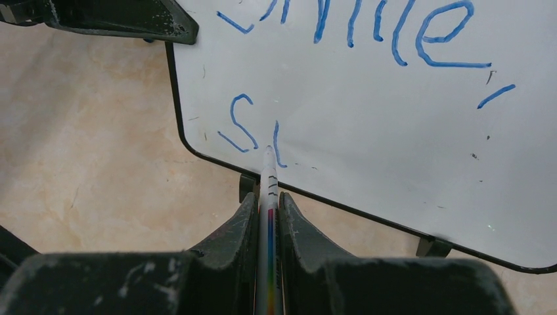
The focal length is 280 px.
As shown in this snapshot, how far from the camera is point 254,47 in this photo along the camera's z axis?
0.563ft

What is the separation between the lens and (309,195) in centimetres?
23.3

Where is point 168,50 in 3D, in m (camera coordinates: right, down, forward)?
(-0.076, -0.076, 0.196)

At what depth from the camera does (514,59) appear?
130mm

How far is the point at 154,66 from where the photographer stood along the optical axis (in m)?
0.306

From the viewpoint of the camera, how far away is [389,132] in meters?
0.173

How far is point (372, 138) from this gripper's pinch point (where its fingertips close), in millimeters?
78

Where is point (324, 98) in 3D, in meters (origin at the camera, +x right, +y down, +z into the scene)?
(0.028, -0.038, 0.176)

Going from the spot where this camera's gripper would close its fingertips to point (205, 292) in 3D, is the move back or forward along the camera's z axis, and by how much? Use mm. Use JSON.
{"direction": "back", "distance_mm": 115}

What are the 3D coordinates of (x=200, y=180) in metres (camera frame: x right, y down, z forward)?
(-0.074, 0.020, 0.271)

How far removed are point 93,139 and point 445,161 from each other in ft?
1.048

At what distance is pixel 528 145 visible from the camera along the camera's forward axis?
0.490ft

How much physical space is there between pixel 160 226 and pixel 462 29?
0.878 feet

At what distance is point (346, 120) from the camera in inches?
7.06

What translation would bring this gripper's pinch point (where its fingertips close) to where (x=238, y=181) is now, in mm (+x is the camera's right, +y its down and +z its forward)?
(-34, 0, 118)

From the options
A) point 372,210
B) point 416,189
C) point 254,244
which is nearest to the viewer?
point 254,244

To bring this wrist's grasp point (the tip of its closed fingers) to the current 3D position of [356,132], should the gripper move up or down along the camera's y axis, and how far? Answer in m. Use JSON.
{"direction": "up", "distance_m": 0.038}

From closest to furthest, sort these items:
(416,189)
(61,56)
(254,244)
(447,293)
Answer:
(447,293)
(254,244)
(416,189)
(61,56)

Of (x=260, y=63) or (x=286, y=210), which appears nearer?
(x=286, y=210)

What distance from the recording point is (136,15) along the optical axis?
171mm

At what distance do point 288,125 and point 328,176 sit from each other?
0.049m

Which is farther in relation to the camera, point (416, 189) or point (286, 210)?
point (416, 189)

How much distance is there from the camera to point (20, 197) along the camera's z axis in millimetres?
286

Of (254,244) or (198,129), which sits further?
(198,129)

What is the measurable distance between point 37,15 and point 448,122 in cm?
24.5

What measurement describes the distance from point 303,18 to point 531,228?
0.193 meters

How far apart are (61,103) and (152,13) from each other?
0.705ft
